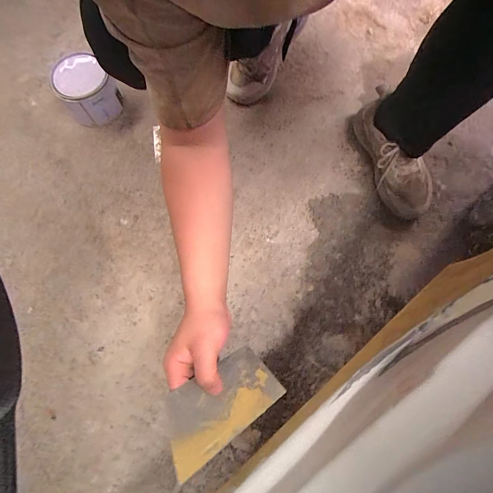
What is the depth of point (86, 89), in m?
0.667
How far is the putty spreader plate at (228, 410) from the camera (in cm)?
33.4
